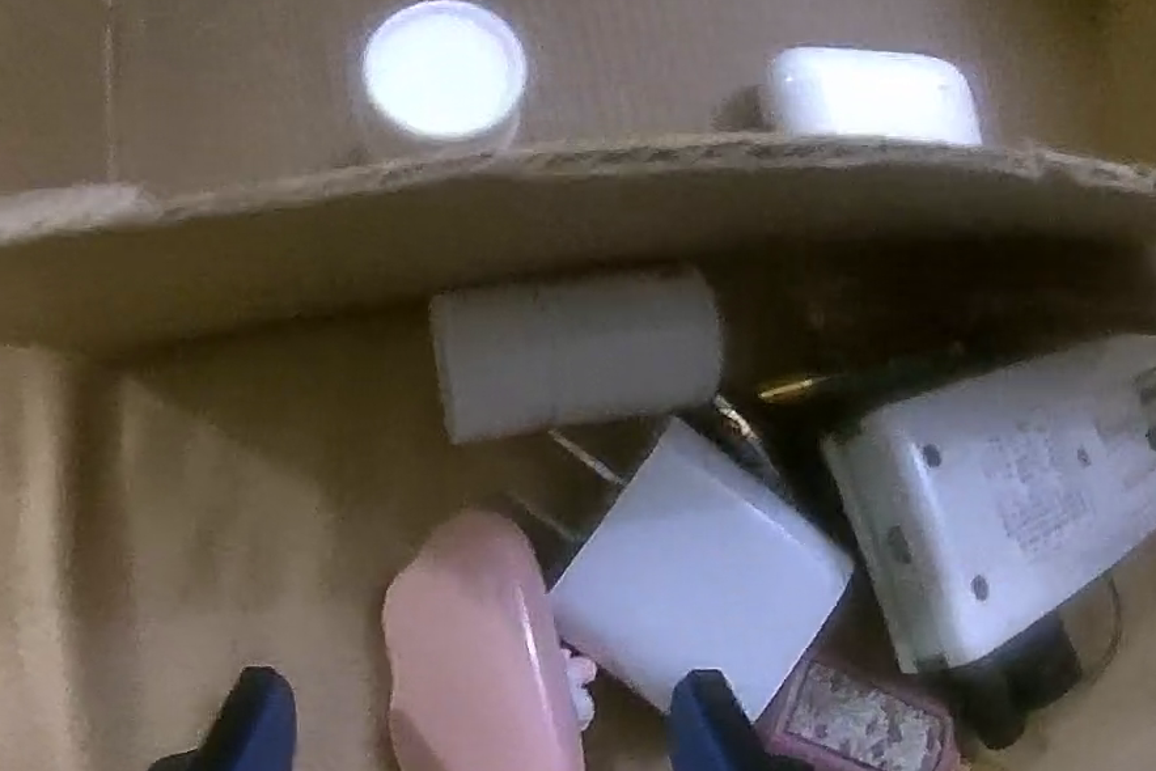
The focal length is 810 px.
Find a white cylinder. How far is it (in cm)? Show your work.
Pixel: (578, 356)
Edge pixels: (437, 371), (724, 330)
Apparent span = sqrt((724 - 437)**2 + (371 - 330)**2) = 290 px
True span ~ 4.8 cm
Depth = focal length * true span / apparent span = 810 * 4.8 / 290 = 13.4 cm
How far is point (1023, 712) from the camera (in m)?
0.129
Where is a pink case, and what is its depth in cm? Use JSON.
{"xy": [486, 720], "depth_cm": 11.7}
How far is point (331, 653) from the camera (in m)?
0.134
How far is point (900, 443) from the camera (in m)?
0.113
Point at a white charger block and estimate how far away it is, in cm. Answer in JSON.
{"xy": [702, 589], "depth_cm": 12.0}
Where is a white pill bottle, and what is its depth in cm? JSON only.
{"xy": [443, 75], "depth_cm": 10.4}
